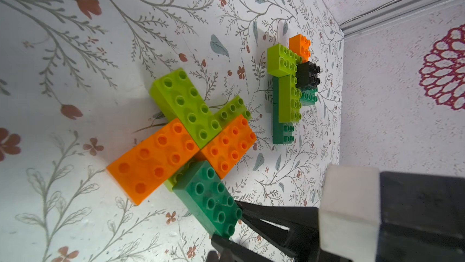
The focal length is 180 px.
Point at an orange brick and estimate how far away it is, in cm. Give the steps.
Location: (154, 160)
Edge pixels: (121, 187), (188, 132)
Size in the image = √((188 − 121)² + (187 − 132)²) = 87 px
Physical size ≈ 6.0 cm
Distance from the camera = focal length × physical size ÷ size in the image = 180 × 6.0 ÷ 87 = 12.4 cm
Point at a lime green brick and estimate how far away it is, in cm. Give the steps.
Location: (173, 92)
Edge pixels: (169, 120), (201, 98)
Size in the image = √((201 − 169)² + (120 − 98)²) = 39 px
Physical size ≈ 3.3 cm
Distance from the camera = focal length × physical size ÷ size in the image = 180 × 3.3 ÷ 39 = 15.2 cm
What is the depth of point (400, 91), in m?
0.530
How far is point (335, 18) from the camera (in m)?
0.565
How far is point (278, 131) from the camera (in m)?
0.295
